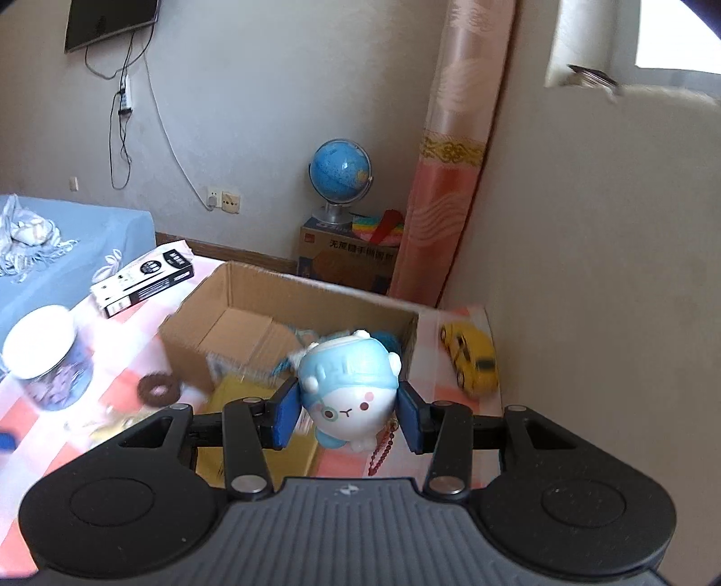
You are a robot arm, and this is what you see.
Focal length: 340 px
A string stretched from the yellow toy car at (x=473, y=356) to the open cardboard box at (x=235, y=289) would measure 287mm.
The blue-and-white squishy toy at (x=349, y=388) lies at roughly 120mm from the camera.
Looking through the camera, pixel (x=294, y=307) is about 379mm away.
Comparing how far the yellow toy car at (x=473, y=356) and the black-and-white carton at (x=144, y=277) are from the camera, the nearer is the yellow toy car.
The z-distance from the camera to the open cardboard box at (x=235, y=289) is 384mm.
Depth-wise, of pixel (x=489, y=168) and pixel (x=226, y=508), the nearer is pixel (x=226, y=508).
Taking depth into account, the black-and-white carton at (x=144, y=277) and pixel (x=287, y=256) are 1014mm apart.
